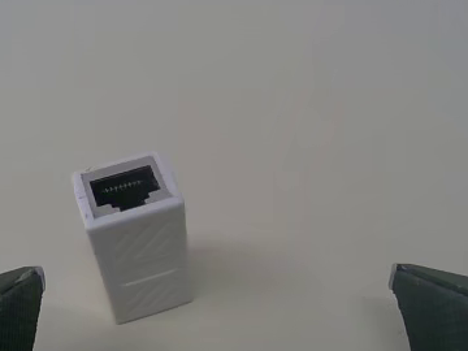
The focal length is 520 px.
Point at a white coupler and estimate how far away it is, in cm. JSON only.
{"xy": [133, 234], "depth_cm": 10.1}
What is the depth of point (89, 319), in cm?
12.2
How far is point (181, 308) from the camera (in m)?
0.123
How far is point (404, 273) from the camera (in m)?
0.095
